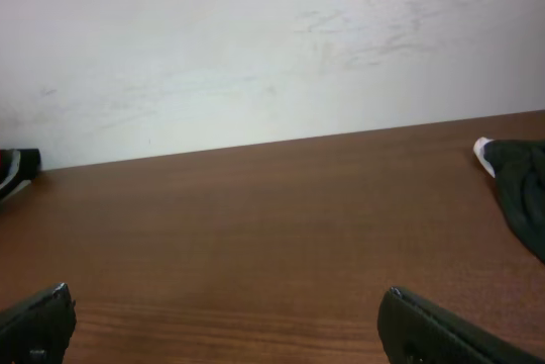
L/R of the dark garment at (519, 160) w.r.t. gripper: Right
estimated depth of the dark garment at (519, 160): 37 cm
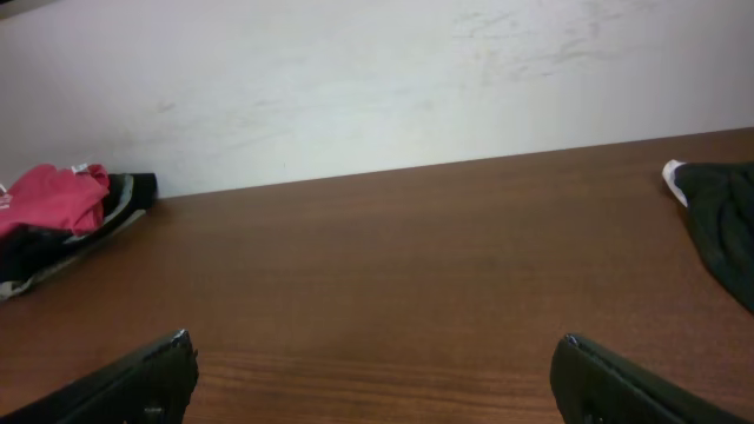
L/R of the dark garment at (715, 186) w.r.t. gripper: Right
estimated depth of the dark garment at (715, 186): 37 cm
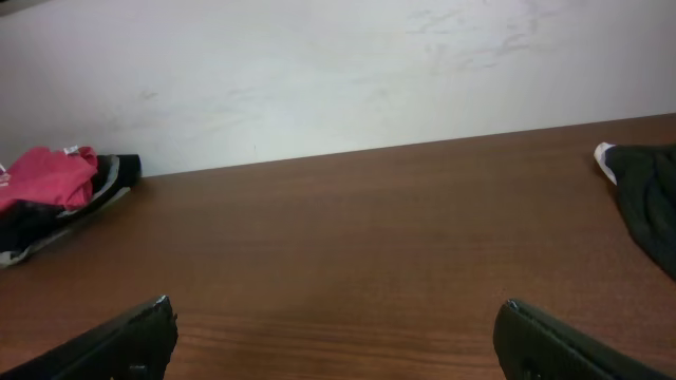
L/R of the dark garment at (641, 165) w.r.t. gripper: Right
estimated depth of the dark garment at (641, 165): 38 cm
